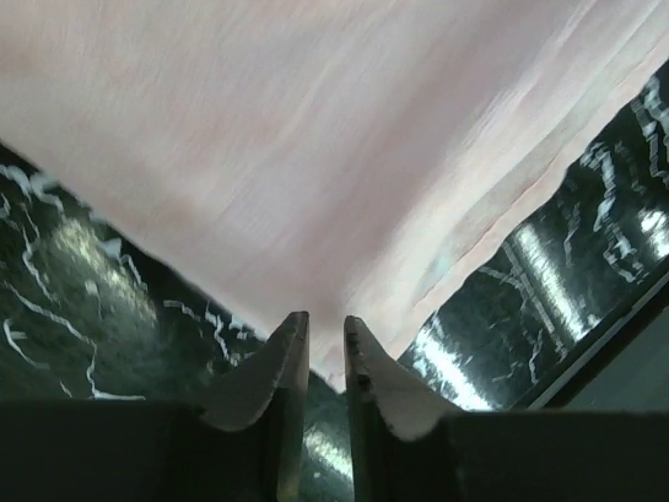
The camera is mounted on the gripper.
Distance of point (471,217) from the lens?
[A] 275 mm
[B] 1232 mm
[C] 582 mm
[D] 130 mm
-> A
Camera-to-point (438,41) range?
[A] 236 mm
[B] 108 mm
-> A
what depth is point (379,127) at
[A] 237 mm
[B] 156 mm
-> A
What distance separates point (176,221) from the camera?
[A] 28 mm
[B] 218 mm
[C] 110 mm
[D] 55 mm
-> B
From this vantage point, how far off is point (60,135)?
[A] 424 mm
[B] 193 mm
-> B
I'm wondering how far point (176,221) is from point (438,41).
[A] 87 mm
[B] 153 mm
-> B
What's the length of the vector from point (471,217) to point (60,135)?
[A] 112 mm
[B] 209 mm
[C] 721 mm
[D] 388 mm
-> B
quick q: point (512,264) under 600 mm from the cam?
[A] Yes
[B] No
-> A
